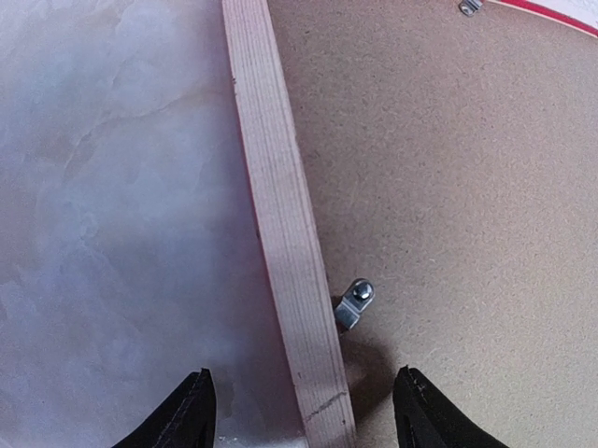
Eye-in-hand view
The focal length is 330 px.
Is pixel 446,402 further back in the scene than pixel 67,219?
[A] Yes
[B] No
B

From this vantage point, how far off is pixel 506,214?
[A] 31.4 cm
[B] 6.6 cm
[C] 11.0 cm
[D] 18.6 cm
C

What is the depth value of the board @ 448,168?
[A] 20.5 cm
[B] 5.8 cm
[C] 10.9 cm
C

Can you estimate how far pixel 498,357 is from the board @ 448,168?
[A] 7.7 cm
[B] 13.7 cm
A

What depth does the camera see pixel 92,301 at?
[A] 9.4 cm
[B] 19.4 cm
A

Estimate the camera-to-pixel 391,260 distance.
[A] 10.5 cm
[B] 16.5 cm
A

